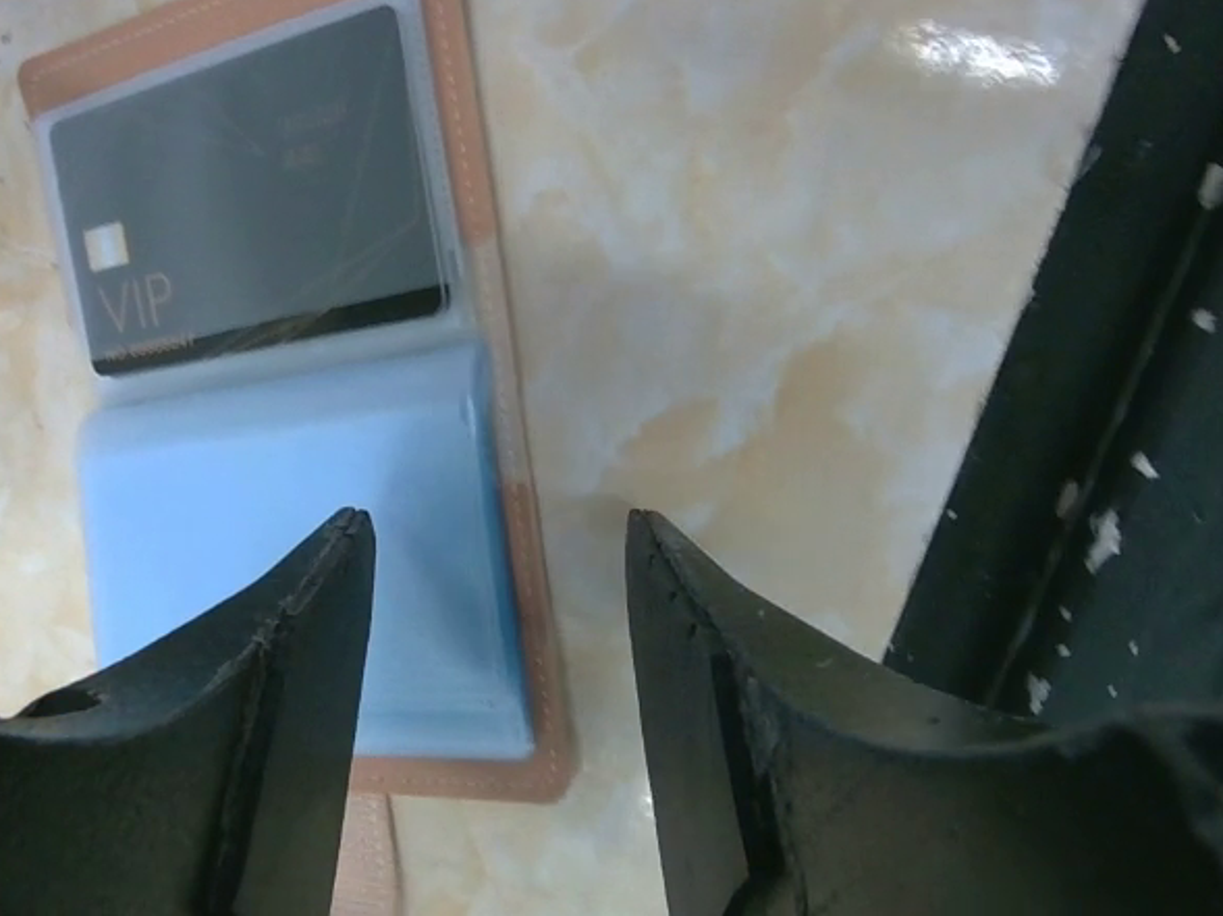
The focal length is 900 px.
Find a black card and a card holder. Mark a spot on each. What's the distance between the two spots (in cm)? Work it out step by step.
Black card: pixel (241, 183), depth ≈ 16.9 cm
Card holder: pixel (260, 127), depth ≈ 16.6 cm
Offset across the image ≈ 1.1 cm
Depth offset = 16.9 - 16.6 = 0.3 cm
Total distance = √(offset across the image² + depth offset²) = √(1.1² + 0.3²) = 1.1 cm
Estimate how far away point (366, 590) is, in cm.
14.1
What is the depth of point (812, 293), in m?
0.138
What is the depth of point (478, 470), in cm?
15.3
